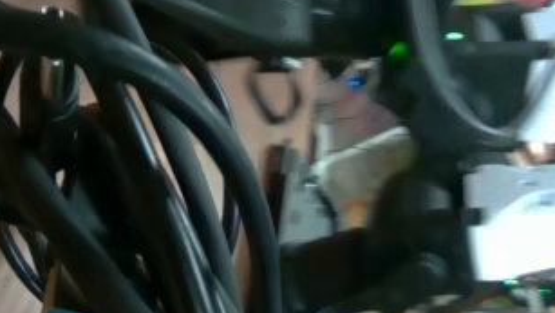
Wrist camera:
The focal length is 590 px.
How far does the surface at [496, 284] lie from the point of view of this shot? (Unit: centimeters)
37.0 centimeters
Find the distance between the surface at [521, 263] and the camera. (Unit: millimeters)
360 millimeters
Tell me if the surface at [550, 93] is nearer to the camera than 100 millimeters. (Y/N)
N
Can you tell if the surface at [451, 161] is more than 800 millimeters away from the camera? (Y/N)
N
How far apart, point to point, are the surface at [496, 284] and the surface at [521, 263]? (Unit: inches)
0.9 inches
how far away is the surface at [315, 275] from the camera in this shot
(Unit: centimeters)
41.7 centimeters
